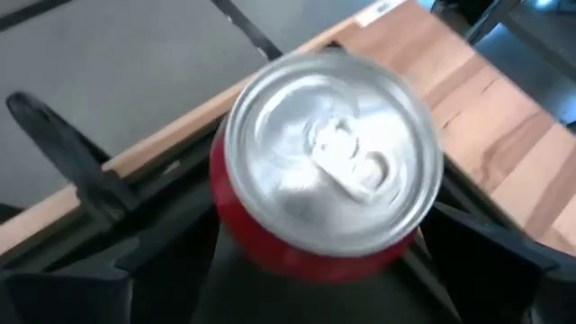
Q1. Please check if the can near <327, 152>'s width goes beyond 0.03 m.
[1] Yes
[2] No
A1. 1

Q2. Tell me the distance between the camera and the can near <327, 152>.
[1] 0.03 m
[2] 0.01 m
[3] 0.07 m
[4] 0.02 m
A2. 3

